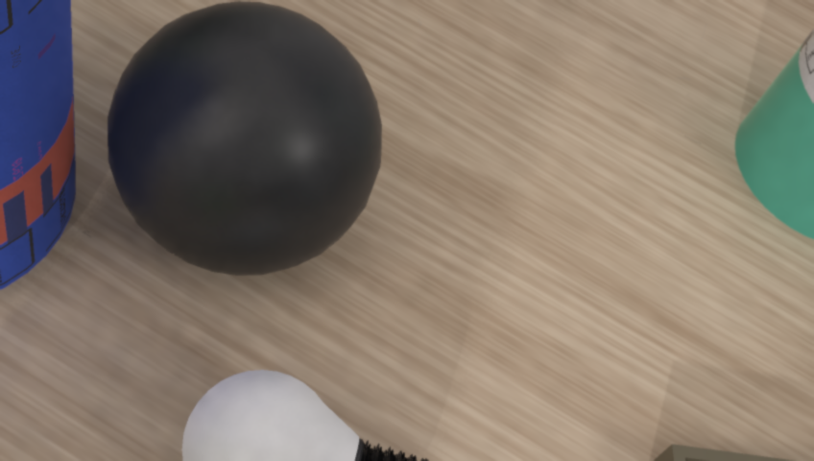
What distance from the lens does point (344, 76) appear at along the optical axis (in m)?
0.240

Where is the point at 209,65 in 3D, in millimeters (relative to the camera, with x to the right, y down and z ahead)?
(-43, -36, 227)

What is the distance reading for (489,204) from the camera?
30.8cm

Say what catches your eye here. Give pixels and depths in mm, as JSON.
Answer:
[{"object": "ball", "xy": [244, 138], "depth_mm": 224}]

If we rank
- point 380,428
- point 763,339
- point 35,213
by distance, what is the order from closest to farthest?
point 35,213 → point 380,428 → point 763,339

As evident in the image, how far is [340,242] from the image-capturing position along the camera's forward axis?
0.288 metres

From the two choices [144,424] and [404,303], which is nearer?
[144,424]

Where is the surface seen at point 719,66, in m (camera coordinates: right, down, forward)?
(0.110, -0.058, 0.368)

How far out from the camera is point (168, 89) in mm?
228

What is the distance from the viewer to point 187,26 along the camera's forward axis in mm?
237

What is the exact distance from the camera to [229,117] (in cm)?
22.4

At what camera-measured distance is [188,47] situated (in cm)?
23.1

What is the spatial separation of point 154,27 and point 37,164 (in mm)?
100

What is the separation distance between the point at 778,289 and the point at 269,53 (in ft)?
0.580

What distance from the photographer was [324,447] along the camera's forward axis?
222 mm

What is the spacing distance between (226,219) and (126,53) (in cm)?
10.1

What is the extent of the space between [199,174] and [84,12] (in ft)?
0.372

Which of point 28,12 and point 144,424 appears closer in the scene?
point 28,12
